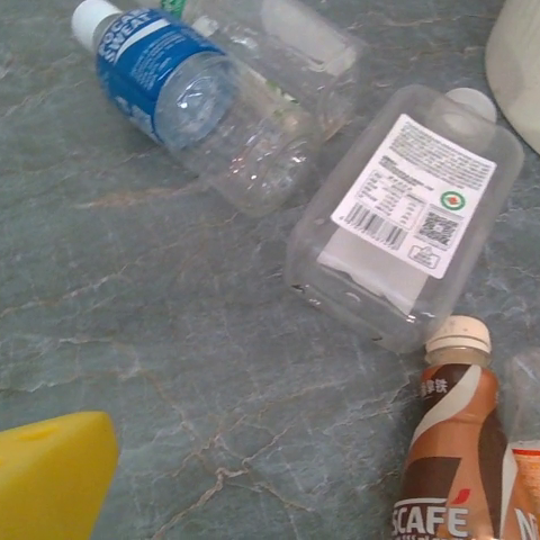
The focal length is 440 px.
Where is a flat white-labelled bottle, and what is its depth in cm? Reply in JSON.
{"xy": [407, 214], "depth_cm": 22.2}
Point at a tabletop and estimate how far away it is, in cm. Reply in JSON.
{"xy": [143, 315], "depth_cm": 23.0}
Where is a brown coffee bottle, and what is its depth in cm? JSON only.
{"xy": [452, 450], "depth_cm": 18.2}
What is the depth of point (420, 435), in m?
0.20
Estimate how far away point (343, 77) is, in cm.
25.9
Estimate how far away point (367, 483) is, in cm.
21.3
